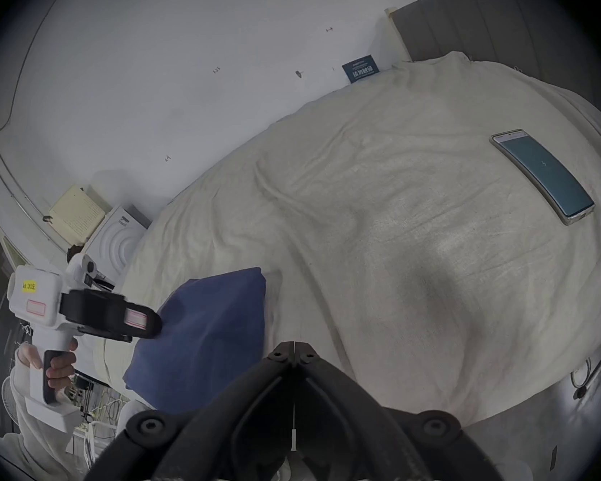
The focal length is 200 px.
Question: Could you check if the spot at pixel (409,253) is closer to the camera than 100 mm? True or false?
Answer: False.

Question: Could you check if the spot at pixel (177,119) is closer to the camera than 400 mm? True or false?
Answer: False.

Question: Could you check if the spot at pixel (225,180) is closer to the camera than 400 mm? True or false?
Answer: False.

